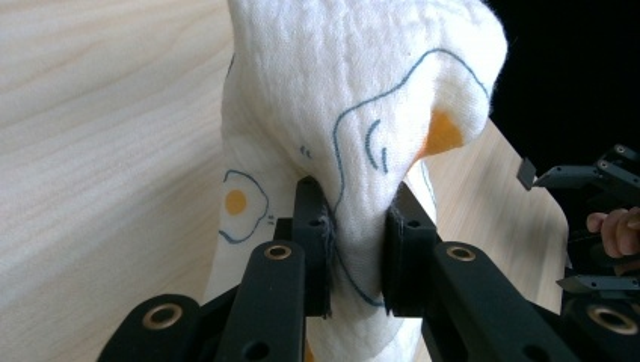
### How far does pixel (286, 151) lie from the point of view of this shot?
around 10.4 cm

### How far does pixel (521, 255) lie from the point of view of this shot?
around 30.6 cm

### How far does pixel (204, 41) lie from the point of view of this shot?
around 20.9 cm

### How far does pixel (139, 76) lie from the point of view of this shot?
around 17.5 cm

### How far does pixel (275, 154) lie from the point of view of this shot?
around 10.7 cm

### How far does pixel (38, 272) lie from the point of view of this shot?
around 12.3 cm

